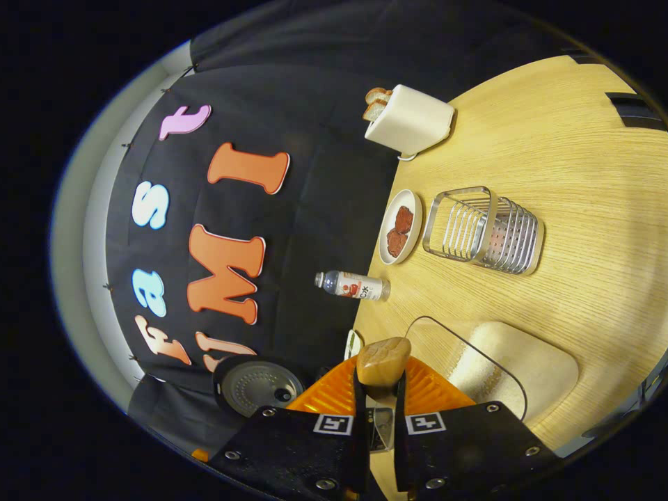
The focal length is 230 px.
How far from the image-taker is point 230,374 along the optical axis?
36.4 centimetres

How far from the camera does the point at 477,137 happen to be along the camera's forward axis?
28.8 cm

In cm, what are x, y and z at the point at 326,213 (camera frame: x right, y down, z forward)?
(-2.7, -14.3, 75.0)

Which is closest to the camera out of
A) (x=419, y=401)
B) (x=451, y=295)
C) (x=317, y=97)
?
(x=419, y=401)

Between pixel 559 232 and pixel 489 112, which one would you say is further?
pixel 489 112

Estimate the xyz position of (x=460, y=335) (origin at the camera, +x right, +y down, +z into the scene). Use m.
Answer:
(0.170, 0.137, 0.250)

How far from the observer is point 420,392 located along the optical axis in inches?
3.18

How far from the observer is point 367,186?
0.745 metres

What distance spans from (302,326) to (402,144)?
78.5 cm

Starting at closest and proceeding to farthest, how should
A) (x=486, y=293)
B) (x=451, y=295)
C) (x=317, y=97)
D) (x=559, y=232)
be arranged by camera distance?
(x=559, y=232) < (x=486, y=293) < (x=451, y=295) < (x=317, y=97)

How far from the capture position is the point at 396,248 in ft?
1.752

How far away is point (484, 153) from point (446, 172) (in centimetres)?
12.1

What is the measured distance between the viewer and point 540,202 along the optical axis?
158mm

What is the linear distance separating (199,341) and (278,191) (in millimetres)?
790

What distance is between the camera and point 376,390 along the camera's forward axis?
94 mm

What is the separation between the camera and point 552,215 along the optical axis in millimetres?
141

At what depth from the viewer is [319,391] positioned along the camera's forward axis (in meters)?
0.088

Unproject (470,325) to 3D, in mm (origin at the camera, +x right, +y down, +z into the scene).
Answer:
(176, 115, 237)

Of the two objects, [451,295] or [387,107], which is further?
[387,107]

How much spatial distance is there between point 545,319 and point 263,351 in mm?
954

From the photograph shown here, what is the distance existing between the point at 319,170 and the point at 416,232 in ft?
1.455

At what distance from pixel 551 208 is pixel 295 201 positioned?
699mm

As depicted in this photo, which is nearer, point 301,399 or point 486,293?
point 301,399
